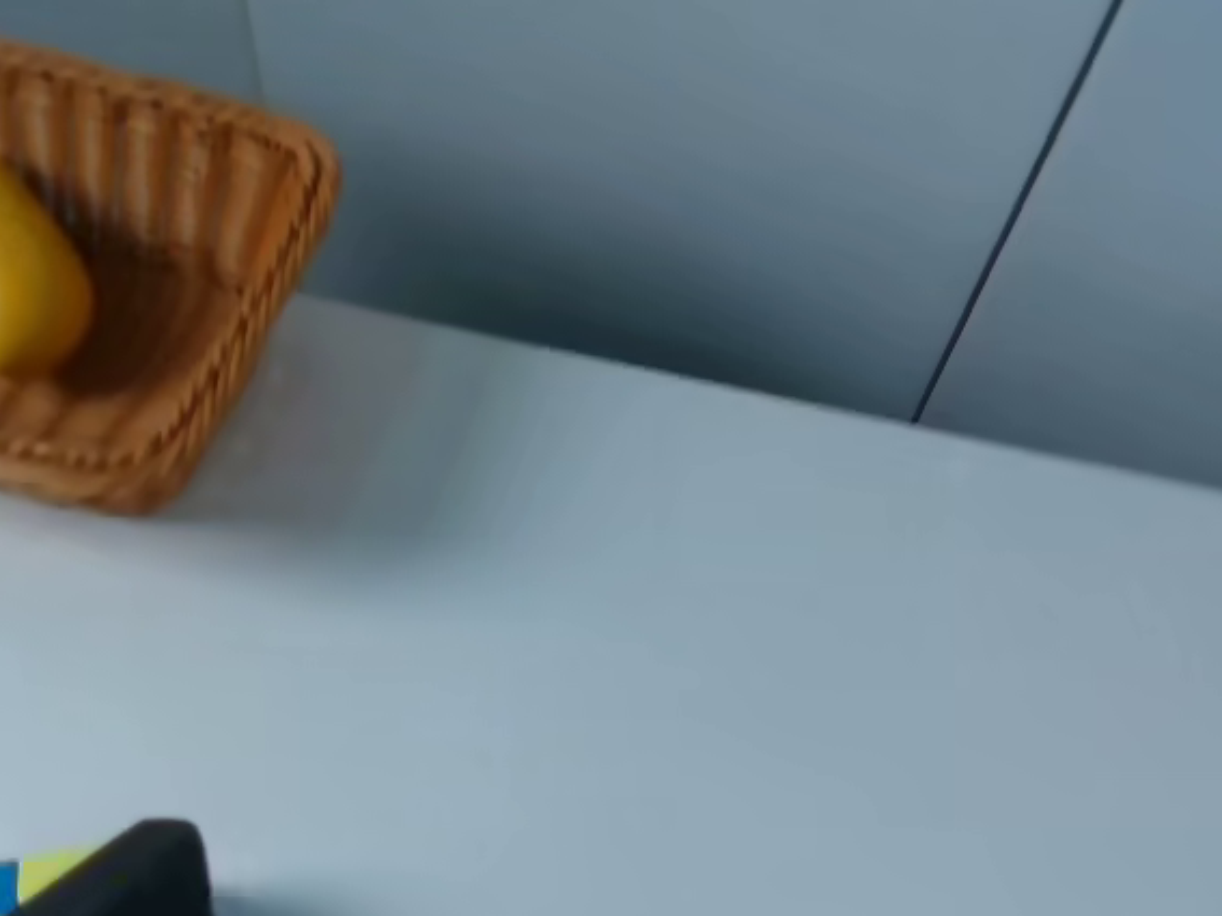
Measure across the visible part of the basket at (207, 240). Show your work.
Physical span ≈ 18.8 cm
Edges: (63, 503), (173, 82)
Span in the image = √((173 - 63)² + (503 - 82)²) = 435 px
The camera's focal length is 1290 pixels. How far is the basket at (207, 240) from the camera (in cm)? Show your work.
Distance = focal length · physical span / span in the image = 1290 · 18.8 / 435 = 55.8 cm
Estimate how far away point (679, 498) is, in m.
0.593
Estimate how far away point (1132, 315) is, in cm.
65.9
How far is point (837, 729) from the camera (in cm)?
54.6
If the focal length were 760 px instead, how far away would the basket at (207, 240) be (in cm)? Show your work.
Distance = focal length · physical span / span in the image = 760 · 18.8 / 435 = 32.8 cm
